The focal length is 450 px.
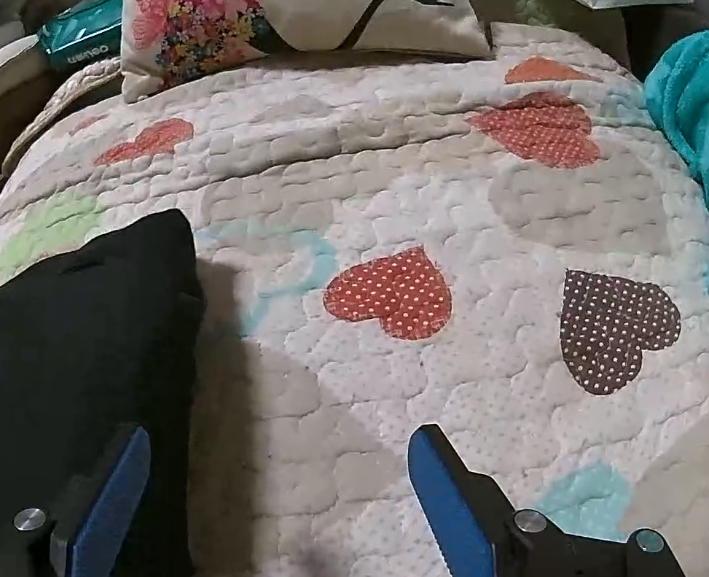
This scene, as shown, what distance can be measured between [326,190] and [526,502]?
0.212 meters

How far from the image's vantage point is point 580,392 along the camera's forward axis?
7.24 inches

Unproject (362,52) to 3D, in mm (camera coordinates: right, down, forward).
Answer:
(16, -229, 397)

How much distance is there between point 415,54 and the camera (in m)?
0.388

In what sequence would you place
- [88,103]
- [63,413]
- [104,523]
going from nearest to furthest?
1. [104,523]
2. [63,413]
3. [88,103]

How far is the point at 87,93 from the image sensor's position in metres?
0.443

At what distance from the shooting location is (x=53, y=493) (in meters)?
0.109

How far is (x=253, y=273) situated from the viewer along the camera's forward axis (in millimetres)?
245

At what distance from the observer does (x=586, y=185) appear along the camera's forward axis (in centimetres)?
26.3

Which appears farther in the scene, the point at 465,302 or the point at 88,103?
the point at 88,103

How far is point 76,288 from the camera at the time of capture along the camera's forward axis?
0.571 feet

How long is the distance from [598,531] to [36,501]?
8.24 inches

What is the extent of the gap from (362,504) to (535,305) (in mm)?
128

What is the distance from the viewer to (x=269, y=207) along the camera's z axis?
27.8 cm

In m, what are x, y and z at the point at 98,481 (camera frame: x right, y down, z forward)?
(-0.054, 0.042, 0.080)

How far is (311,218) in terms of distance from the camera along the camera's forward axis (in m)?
0.268

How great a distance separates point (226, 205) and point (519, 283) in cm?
18.7

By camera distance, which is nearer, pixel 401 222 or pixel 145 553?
pixel 145 553

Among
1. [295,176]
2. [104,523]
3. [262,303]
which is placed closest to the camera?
[104,523]

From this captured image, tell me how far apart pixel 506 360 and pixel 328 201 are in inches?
5.71

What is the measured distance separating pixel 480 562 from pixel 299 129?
11.40 inches

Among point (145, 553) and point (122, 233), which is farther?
point (122, 233)

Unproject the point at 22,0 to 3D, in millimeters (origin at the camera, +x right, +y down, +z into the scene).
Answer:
(-562, -542, 517)
